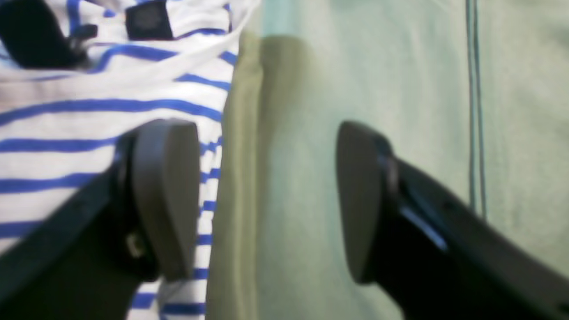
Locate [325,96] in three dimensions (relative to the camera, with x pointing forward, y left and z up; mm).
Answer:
(229, -24, 37)

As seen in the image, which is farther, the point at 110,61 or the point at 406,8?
the point at 406,8

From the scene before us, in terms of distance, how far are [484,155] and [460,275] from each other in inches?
6.76

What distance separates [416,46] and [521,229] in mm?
119

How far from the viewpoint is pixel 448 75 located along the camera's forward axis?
0.231 meters

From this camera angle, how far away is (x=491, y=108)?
0.738 feet

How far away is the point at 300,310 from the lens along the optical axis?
0.641 feet

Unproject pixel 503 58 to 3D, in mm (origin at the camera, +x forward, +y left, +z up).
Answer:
(233, -128, 59)

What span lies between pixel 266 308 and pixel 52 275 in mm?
149

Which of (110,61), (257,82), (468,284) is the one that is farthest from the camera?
(257,82)

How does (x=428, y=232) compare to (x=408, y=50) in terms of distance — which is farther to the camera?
(x=408, y=50)

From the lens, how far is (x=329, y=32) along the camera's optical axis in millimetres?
243

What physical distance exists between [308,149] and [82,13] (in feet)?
0.455

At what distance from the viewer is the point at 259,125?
0.225m

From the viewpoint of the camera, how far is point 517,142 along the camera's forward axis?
0.719ft

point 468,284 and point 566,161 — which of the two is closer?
point 468,284

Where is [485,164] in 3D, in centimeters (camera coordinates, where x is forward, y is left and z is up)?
(21.6, -11.1, -0.3)

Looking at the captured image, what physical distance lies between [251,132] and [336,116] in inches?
1.98

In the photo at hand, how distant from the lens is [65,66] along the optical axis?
184 millimetres

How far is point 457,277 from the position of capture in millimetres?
68

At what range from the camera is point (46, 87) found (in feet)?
0.577

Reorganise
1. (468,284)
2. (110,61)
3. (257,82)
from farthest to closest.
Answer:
(257,82) > (110,61) > (468,284)

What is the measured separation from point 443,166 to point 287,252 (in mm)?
97
